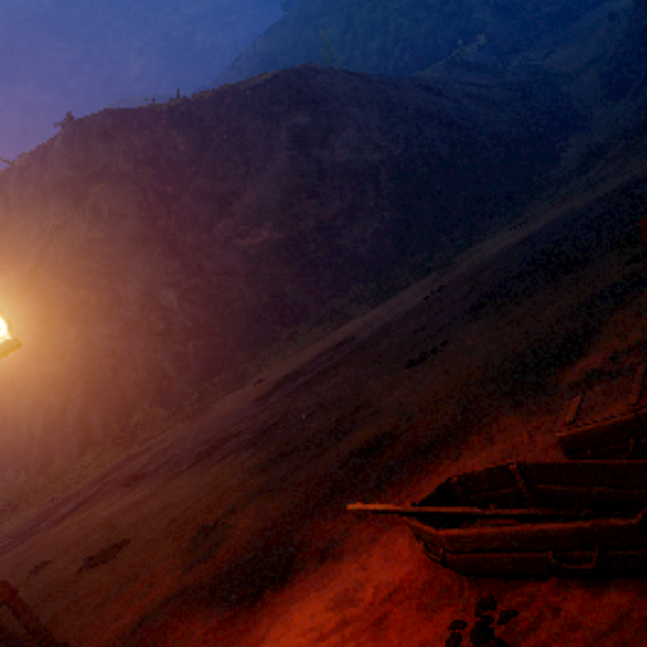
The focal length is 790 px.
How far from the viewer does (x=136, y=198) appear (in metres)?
36.5

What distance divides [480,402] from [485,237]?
59.5 ft

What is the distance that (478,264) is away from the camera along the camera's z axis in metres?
20.1

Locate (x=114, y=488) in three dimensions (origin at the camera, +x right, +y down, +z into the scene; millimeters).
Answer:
(-4550, 3734, 18100)

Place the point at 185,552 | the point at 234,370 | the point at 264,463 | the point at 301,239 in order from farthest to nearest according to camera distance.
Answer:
the point at 301,239 → the point at 234,370 → the point at 264,463 → the point at 185,552

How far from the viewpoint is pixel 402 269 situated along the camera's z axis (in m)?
29.1

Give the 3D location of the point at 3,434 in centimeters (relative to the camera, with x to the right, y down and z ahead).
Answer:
(-1317, 491, 3545)

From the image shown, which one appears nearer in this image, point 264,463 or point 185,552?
point 185,552

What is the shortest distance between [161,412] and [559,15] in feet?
143

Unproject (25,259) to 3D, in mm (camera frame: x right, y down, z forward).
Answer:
(-12945, -2471, 39155)

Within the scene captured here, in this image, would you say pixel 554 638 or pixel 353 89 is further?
pixel 353 89

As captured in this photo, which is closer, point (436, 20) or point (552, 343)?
point (552, 343)

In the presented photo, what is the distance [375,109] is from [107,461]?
18.6 meters

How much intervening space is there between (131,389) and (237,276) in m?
5.81

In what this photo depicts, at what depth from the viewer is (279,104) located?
35605 millimetres

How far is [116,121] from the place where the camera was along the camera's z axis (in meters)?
40.6

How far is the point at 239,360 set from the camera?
1140 inches

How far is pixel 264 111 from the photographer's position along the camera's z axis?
117 feet

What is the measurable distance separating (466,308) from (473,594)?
1041cm

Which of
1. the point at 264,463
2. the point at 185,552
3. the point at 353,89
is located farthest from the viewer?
the point at 353,89

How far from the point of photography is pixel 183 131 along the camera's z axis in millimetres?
38637

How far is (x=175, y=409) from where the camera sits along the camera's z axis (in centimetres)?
2729

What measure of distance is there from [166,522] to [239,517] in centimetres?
255
